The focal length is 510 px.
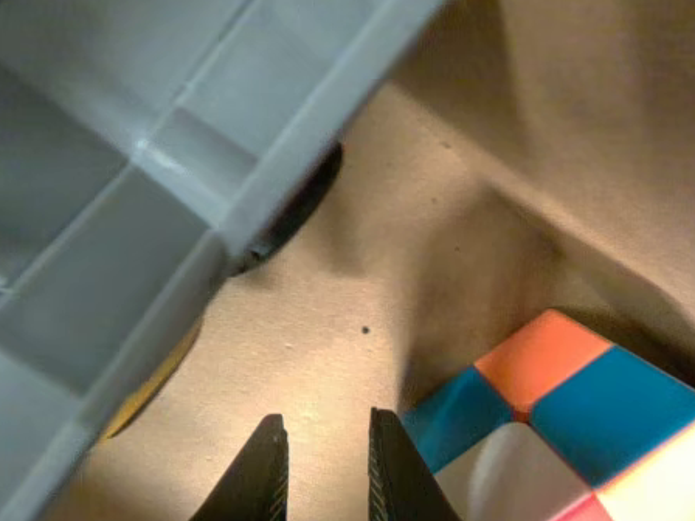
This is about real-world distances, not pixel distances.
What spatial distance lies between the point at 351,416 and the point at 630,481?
6.3 cm

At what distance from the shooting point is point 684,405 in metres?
0.093

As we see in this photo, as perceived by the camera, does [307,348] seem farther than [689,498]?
Yes

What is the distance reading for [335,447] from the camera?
0.431 ft

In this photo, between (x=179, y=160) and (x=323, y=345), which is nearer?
(x=179, y=160)

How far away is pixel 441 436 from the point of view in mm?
121

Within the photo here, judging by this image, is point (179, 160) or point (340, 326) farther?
point (340, 326)

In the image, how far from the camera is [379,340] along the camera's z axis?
4.97 inches

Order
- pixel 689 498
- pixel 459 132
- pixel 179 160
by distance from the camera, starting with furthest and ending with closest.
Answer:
1. pixel 459 132
2. pixel 689 498
3. pixel 179 160

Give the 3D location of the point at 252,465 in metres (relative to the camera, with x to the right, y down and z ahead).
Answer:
(-0.014, 0.029, 0.071)

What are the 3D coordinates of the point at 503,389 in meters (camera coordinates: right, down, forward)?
(0.036, 0.030, 0.120)

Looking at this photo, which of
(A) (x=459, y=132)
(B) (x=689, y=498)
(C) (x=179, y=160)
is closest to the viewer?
(C) (x=179, y=160)

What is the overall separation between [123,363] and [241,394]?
0.258 ft

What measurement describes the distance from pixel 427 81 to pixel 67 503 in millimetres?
134

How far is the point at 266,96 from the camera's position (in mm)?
50

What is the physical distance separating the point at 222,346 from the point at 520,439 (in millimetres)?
69

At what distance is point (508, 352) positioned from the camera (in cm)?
12.9

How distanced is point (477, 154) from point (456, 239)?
2.1 cm

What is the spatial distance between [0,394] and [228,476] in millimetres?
34

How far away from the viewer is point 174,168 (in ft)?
0.163

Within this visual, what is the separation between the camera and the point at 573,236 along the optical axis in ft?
0.387

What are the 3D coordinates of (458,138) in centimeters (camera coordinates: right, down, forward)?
(2.5, -2.8, 11.6)

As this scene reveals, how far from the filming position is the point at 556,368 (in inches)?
4.58
